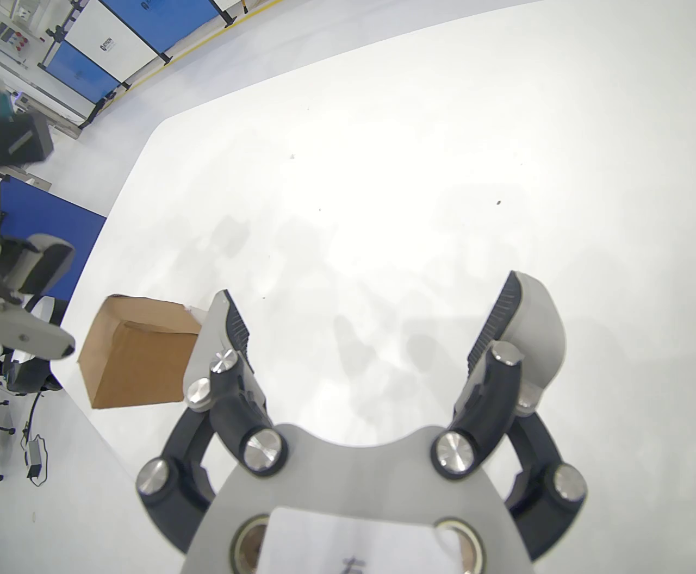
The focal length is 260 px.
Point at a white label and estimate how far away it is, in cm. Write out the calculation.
Position in the image: (300, 541)
Edge pixels: (263, 540), (458, 540)
Size in the image = 458 − 263 = 195 px
True size ≈ 3.4 cm
Depth = focal length × true size ÷ size in the image = 260 × 3.4 ÷ 195 = 4.5 cm
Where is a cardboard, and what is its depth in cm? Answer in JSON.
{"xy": [138, 343], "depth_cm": 21.5}
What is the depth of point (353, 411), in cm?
19.5
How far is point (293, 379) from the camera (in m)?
0.23
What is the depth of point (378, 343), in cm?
20.4
